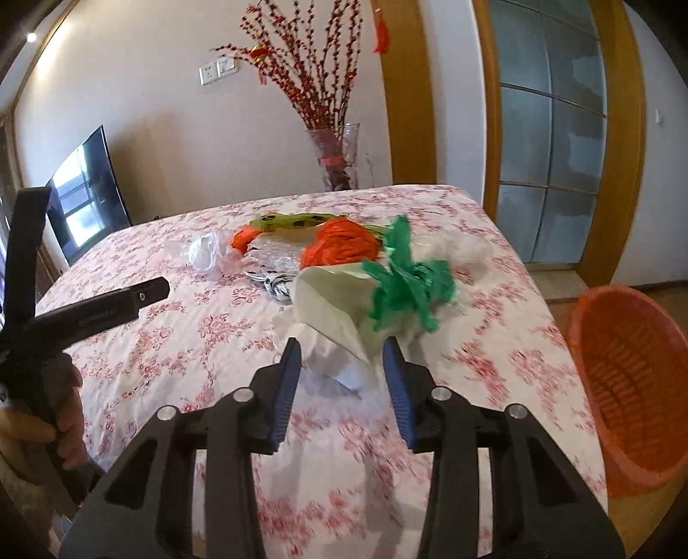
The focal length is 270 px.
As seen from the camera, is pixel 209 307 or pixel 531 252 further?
pixel 531 252

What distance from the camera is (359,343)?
149 millimetres

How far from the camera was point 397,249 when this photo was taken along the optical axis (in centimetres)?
19.2

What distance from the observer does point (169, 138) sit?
86.1 cm

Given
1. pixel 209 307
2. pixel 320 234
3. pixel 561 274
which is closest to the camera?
pixel 320 234

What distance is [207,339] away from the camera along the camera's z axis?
0.24 m

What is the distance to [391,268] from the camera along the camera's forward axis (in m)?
0.18

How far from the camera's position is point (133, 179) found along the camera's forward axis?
987 millimetres

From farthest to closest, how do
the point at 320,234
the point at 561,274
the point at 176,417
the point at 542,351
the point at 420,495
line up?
the point at 561,274 → the point at 320,234 → the point at 542,351 → the point at 420,495 → the point at 176,417

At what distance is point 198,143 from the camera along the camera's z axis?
88.2 cm

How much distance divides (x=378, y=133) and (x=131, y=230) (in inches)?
35.60

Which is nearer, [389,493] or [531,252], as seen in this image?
[389,493]

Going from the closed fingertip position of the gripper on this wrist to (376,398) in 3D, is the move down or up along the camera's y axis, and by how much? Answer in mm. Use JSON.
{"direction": "down", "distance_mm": 47}

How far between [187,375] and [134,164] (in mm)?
1351

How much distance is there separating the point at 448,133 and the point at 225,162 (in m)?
0.87

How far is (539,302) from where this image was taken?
0.22 metres

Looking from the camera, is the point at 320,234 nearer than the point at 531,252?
Yes

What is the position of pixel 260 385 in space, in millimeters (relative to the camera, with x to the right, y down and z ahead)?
(-29, 37, 85)

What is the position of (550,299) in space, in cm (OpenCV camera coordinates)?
(118.8, 10.8, 116.3)

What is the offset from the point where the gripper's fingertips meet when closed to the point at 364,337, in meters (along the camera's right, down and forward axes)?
(0.013, -0.001, 0.037)

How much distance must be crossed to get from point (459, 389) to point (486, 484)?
3.00 inches

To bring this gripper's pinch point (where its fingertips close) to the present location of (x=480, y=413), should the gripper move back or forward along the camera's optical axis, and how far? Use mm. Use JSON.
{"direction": "back", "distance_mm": 58}

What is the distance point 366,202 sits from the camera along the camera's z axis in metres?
0.48

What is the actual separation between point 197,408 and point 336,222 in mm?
222

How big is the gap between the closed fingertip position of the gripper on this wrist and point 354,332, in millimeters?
24

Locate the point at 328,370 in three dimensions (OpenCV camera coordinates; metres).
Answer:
(-0.009, 0.061, 0.175)

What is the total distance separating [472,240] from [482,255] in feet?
0.07
